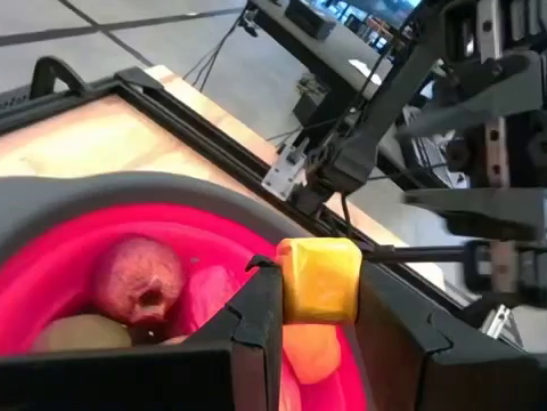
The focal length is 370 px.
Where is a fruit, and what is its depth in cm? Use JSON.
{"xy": [138, 275], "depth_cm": 16.6}
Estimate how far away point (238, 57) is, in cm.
324.3
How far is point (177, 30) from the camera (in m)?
2.95
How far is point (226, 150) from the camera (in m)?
0.63
